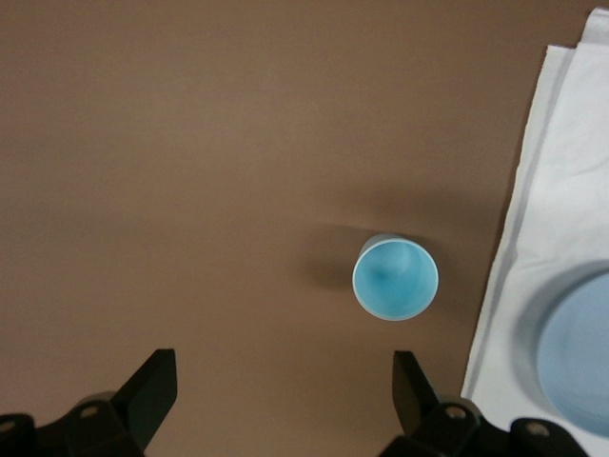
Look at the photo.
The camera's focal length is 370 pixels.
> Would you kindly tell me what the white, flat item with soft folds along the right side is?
It appears to be a white cloth laid on the surface.
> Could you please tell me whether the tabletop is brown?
Yes, it is brown.
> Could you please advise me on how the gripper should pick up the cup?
Please grip it gently by its sides or rim so that it isn't squashed or tipped over.
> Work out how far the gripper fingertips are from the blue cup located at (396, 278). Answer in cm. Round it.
27 cm
